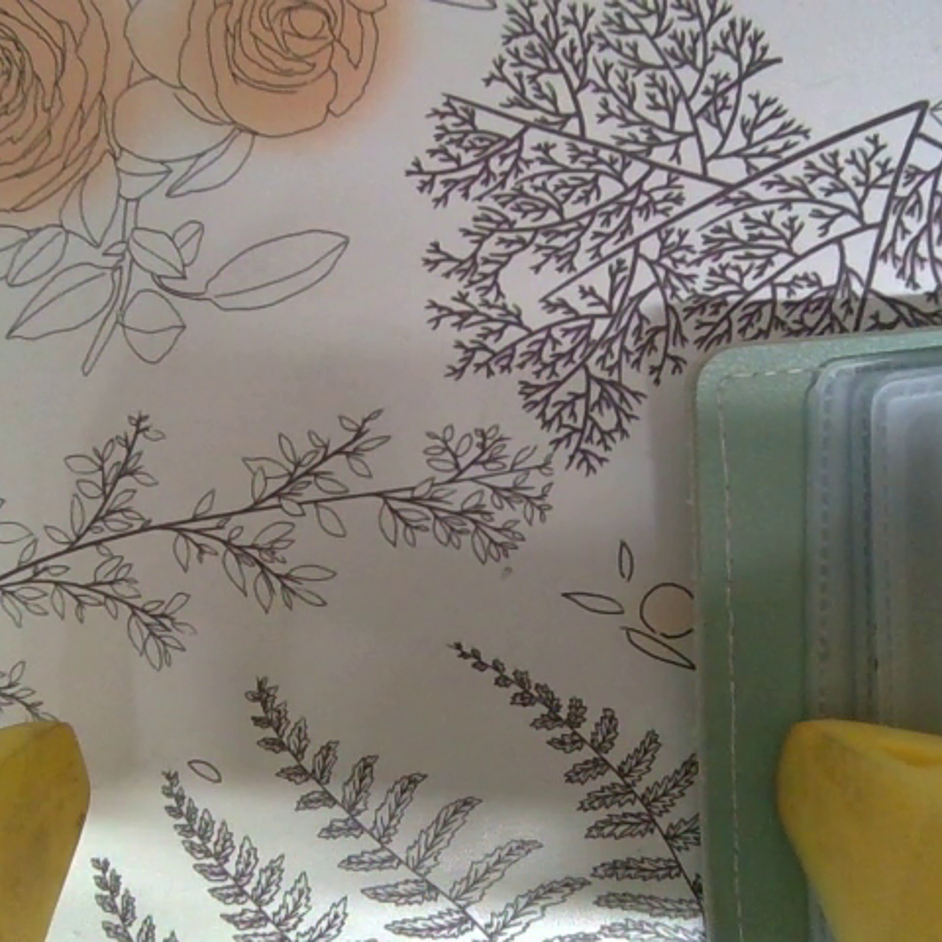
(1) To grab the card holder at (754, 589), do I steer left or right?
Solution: right
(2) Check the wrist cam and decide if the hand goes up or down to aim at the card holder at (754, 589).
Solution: up
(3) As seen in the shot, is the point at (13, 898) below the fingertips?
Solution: yes
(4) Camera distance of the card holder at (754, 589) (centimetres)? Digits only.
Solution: 9.4
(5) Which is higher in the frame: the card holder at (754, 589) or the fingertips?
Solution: the card holder at (754, 589)
